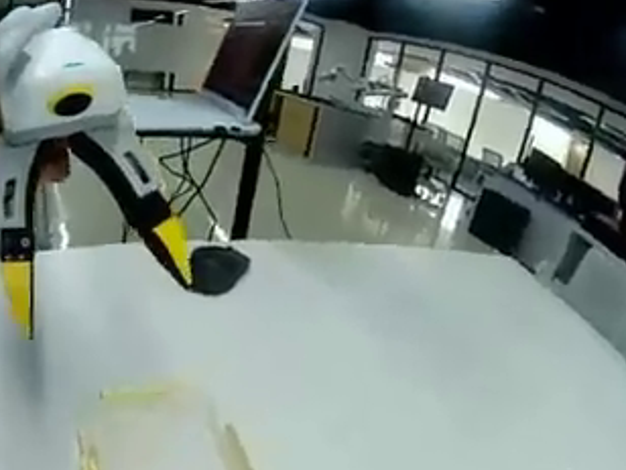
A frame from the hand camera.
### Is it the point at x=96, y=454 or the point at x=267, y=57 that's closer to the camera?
The point at x=96, y=454.

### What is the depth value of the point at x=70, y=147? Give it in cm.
26.7cm.

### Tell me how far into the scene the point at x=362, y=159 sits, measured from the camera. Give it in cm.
535.5cm.

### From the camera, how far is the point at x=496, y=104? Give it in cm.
502.2cm.

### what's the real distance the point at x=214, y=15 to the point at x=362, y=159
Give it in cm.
274.4cm.

